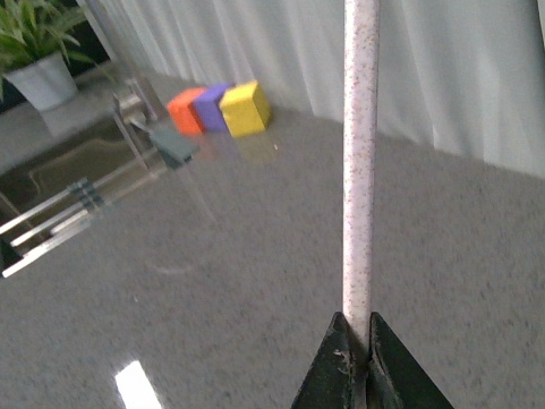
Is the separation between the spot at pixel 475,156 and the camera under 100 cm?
Yes
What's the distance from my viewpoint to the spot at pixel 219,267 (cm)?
Approx. 49.0 cm
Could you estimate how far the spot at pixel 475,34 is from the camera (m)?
Approx. 0.391 m
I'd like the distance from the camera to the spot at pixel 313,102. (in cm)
Approx. 70.2 cm
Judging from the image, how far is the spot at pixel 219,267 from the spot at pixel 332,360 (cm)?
Approx. 41.8 cm
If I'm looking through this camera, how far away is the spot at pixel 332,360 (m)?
Approx. 0.080 m
